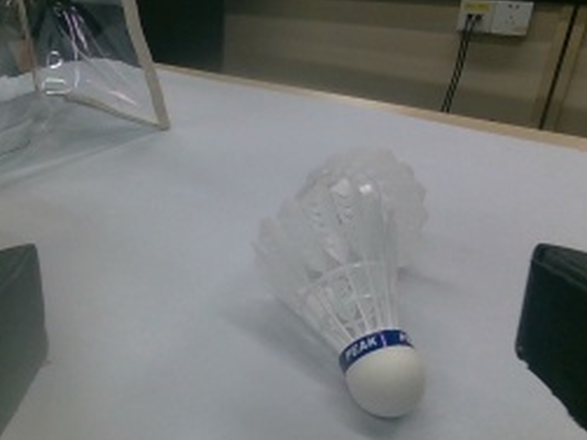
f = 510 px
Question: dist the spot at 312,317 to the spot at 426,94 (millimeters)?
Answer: 1533mm.

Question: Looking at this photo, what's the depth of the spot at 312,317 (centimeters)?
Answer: 19.0cm.

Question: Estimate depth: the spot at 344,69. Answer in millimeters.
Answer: 1707mm.

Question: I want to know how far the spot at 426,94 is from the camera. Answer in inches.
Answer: 63.5in.

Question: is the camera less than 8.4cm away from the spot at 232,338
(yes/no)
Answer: No.

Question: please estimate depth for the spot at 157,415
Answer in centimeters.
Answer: 16.9cm.

